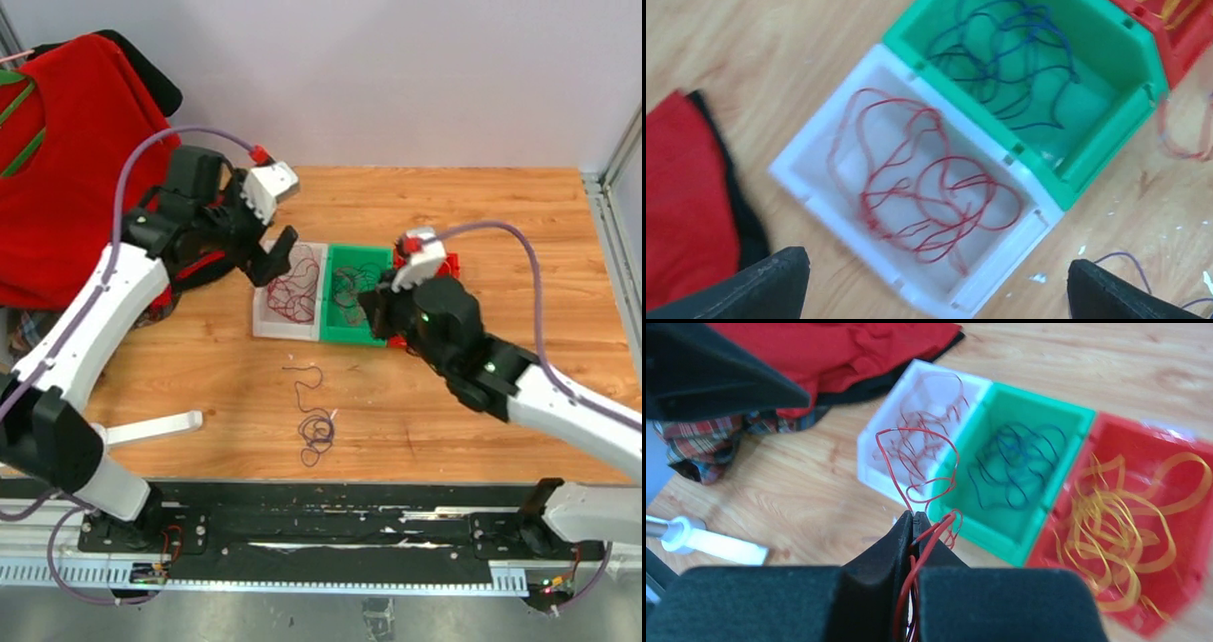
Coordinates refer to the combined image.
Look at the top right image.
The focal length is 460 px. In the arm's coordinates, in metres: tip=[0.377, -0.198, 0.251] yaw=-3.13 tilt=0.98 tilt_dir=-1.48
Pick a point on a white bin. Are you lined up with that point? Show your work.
White bin: at (799, 175)
Where the gripper would land if lowered vertically: (972, 257)
Gap right in the picture ≈ -0.120 m
Gap up in the picture ≈ 0.056 m
Picture right, in the arm's axes = (cos(yaw), sin(yaw)) = (cos(-3.13), sin(-3.13)) = (-1.000, -0.012)
Picture up, in the arm's axes = (-sin(yaw), cos(yaw)) = (0.012, -1.000)
Move = gap right * picture right + gap up * picture up = -0.120 * (-1.000, -0.012) + 0.056 * (0.012, -1.000) = (0.121, -0.055) m
Target = tip + move = (0.377, -0.198) + (0.121, -0.055) = (0.498, -0.253) m
Distance to move = sqrt(0.121^2 + (-0.055)^2) = 0.133 m
Lined up (within 0.02 m)? 0.133 >= 0.02, so no
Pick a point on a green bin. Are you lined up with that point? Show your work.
Green bin: at (1105, 133)
Where the gripper would land if lowered vertically: (972, 257)
Gap right in the picture ≈ 0.098 m
Gap up in the picture ≈ 0.093 m
Picture right, in the arm's axes = (cos(yaw), sin(yaw)) = (cos(-3.13), sin(-3.13)) = (-1.000, -0.012)
Picture up, in the arm's axes = (-sin(yaw), cos(yaw)) = (0.012, -1.000)
Move = gap right * picture right + gap up * picture up = 0.098 * (-1.000, -0.012) + 0.093 * (0.012, -1.000) = (-0.097, -0.094) m
Target = tip + move = (0.377, -0.198) + (-0.097, -0.094) = (0.280, -0.292) m
Distance to move = sqrt((-0.097)^2 + (-0.094)^2) = 0.135 m
Lined up (within 0.02 m)? 0.135 >= 0.02, so no
